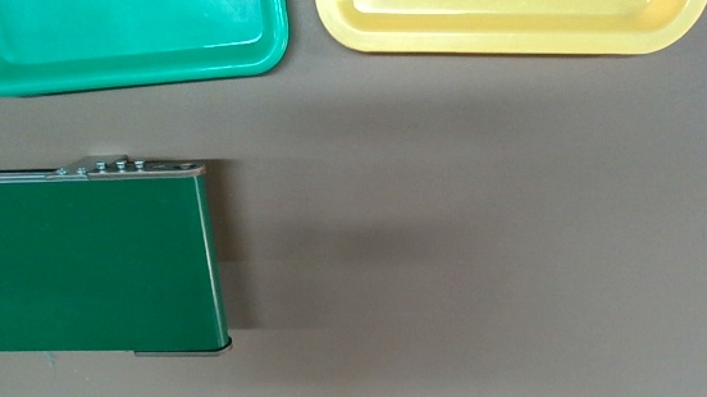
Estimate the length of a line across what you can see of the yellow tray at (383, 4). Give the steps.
Real size ≈ 26.2 cm
Edges: (318, 5), (705, 5)
Apparent size = 705 - 318 = 387 px
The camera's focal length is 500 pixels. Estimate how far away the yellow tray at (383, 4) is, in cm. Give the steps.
Depth = focal length * real size / apparent size = 500 * 26.2 / 387 = 33.9 cm
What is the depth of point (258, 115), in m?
0.40
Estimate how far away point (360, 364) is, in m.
0.50
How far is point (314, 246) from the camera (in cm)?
44.9
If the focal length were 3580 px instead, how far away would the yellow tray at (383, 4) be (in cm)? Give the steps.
Depth = focal length * real size / apparent size = 3580 * 26.2 / 387 = 242.4 cm
